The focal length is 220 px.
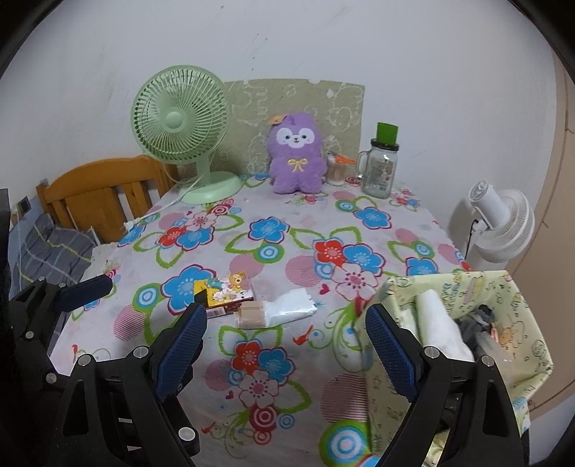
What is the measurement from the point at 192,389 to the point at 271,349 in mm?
101

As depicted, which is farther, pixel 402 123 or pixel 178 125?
pixel 402 123

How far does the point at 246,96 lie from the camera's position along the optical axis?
19.55 inches

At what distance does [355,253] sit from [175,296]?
0.942 feet

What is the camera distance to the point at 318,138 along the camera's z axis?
505 millimetres

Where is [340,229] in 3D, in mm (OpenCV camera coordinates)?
(104, -32, 409)

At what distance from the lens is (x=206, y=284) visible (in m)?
0.266

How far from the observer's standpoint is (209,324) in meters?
0.252

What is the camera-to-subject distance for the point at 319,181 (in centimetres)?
51.4

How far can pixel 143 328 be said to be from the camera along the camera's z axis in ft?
0.778

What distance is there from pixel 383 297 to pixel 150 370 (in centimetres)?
17.4

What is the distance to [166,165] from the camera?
57.2cm

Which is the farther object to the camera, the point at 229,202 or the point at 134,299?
the point at 229,202

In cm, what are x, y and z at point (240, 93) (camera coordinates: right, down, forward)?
(-12.2, -41.4, 49.1)

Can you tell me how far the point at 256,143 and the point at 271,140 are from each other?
0.096 metres

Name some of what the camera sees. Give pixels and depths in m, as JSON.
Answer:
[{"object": "cartoon-printed box", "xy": [224, 293], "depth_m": 0.264}, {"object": "small beige pack", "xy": [251, 314], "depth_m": 0.244}, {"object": "pale green fabric bin", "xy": [467, 278], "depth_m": 0.175}, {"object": "purple plush toy", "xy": [296, 155], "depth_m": 0.485}, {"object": "white soft packet", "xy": [289, 309], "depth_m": 0.246}, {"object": "white cloth", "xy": [438, 323], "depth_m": 0.139}]

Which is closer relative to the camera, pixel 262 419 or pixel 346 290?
pixel 262 419

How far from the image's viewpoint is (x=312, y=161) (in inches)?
19.43
